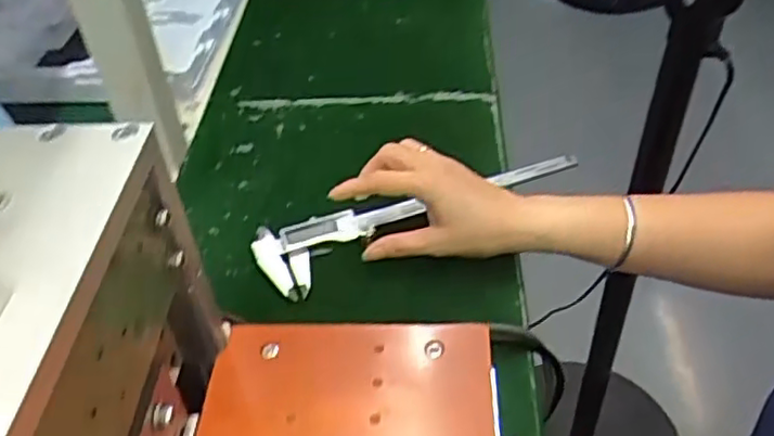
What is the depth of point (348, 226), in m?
0.59
